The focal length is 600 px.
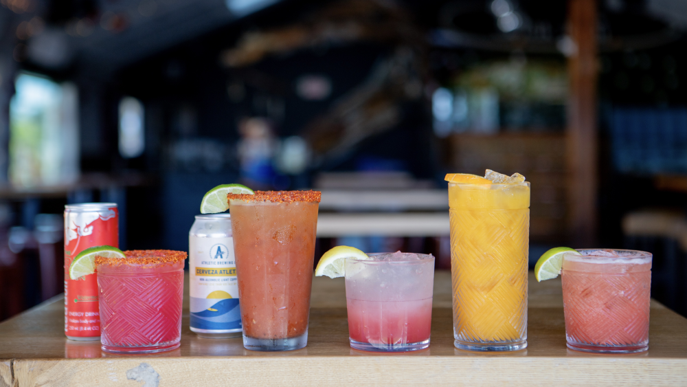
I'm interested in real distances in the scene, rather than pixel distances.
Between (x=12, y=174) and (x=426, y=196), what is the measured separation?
6201 millimetres

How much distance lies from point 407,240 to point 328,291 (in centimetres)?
234

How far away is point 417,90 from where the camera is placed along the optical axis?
9930 millimetres

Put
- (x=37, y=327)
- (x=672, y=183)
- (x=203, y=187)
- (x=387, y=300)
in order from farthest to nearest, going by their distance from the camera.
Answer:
(x=203, y=187) > (x=672, y=183) > (x=37, y=327) > (x=387, y=300)

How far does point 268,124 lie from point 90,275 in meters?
10.0

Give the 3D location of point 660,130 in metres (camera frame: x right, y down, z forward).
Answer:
(4.43, -0.88, 8.36)

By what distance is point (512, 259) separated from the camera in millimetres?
725

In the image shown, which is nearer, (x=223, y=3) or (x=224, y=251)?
(x=224, y=251)

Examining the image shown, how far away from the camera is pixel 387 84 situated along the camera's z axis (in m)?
10.4

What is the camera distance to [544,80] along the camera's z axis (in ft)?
29.6

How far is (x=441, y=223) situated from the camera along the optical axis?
2.65 metres

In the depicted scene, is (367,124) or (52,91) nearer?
(52,91)

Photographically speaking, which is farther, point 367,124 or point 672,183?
point 367,124

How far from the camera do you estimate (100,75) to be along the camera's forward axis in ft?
31.2

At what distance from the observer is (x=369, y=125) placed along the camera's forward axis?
34.3 feet

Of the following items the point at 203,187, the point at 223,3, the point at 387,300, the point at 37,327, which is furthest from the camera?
the point at 223,3

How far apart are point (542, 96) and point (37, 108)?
727 cm

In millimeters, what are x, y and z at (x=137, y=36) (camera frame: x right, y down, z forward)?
(-3184, -2424, 9266)

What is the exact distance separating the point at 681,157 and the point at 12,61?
28.1 feet

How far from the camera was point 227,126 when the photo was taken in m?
10.9

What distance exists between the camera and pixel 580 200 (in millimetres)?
4855

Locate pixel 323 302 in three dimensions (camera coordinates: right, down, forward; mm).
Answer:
(-37, 197, 1089)

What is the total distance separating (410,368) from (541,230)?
24.5 feet
